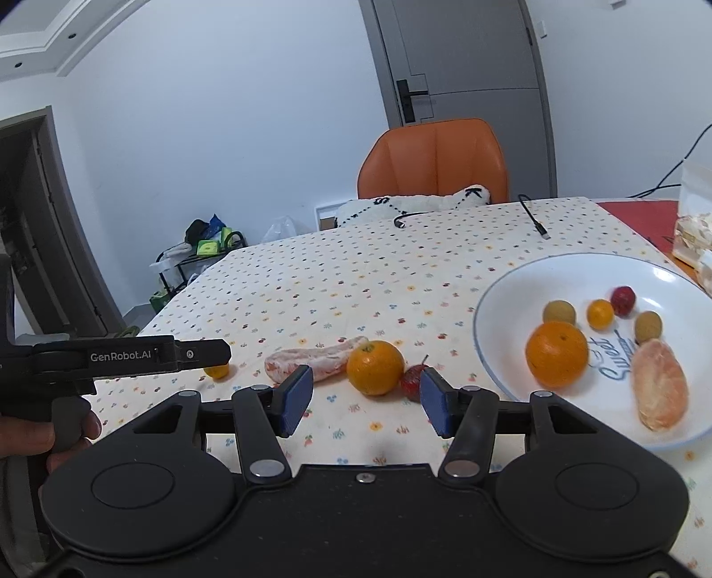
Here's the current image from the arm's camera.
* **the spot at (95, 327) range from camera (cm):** 227.2
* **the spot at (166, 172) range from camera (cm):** 181.2
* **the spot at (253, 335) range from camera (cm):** 33.7
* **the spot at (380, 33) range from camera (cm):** 132.7
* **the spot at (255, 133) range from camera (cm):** 166.9
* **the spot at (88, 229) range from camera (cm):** 201.8
